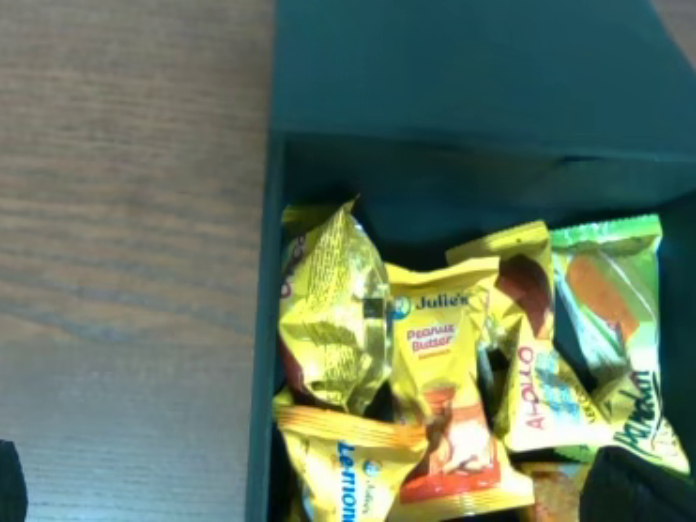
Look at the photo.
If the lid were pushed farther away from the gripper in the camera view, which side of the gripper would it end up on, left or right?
Right
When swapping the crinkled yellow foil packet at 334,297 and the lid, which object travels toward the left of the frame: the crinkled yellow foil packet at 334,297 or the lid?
The lid
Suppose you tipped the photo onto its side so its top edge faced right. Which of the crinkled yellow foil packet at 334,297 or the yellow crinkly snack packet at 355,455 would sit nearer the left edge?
The yellow crinkly snack packet
